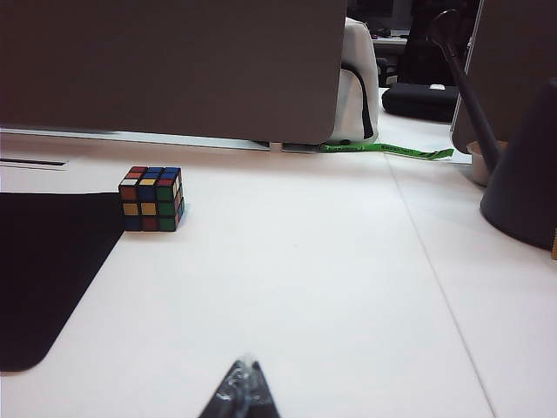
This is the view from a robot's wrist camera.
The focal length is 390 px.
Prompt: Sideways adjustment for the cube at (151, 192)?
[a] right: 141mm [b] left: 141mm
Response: b

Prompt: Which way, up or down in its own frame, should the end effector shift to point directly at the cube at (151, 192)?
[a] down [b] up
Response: a

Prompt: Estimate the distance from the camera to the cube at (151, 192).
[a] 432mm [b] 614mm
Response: a

